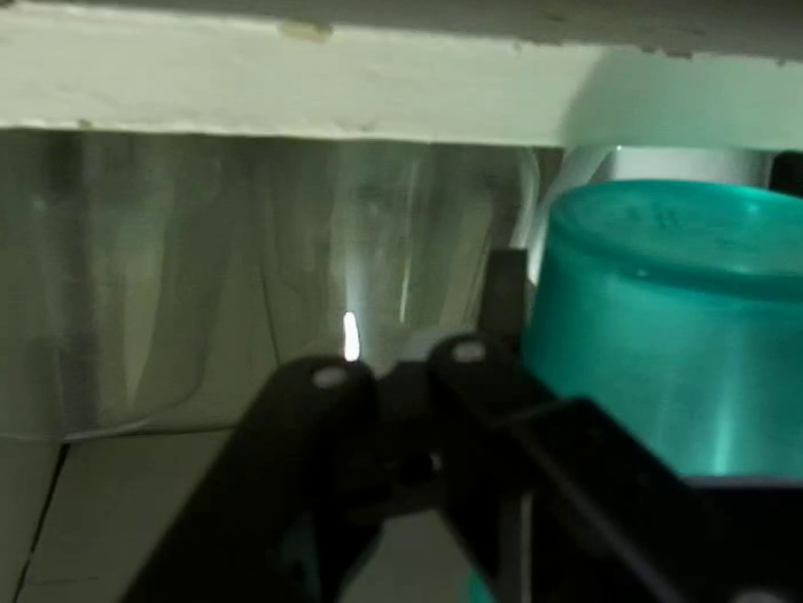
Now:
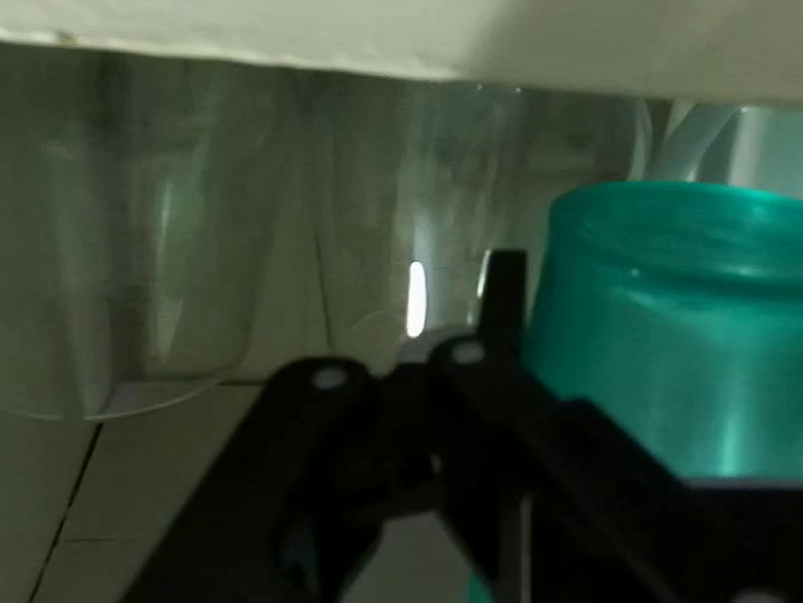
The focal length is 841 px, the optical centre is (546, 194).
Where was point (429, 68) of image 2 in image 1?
[348, 132]
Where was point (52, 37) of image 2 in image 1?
[75, 124]
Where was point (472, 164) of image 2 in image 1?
[391, 206]
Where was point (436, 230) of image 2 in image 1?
[366, 267]
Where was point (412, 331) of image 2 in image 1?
[348, 351]
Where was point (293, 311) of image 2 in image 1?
[237, 360]
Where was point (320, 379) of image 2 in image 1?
on the gripper
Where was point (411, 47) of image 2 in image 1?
[332, 118]
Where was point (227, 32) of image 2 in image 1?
[200, 115]
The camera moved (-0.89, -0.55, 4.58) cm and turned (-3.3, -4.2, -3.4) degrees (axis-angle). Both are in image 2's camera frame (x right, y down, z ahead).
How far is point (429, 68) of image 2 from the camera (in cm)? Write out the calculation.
In image 1: (348, 132)
Lens distortion: small
Corrected for the turn = (348, 132) rotated by (3.3, 4.2, 3.4) degrees = (416, 75)
Shift in x = 416 − 429 = -13 px
Pixels from centre = 416 − 546 = -130 px
Depth = (focal length × move right − pixels from centre × move ahead) ÷ shift = (841 × (-0.89) − (-130) × 4.58) ÷ (-13) = (-748.49 − (-595.4)) ÷ (-13) = -153.09 ÷ (-13) = 11.8 cm
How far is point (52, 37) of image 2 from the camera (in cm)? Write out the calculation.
In image 1: (75, 124)
Lens distortion: small
Corrected for the turn = (75, 124) rotated by (3.3, 4.2, 3.4) degrees = (156, 53)
Shift in x = 156 − 52 = 104 px
Pixels from centre = 156 − 546 = -390 px
Depth = (focal length × move right − pixels from centre × move ahead) ÷ shift = (841 × (-0.89) − (-390) × 4.58) ÷ 104 = (-748.49 − (-1786.2)) ÷ 104 = 1037.71 ÷ 104 = 10.0 cm
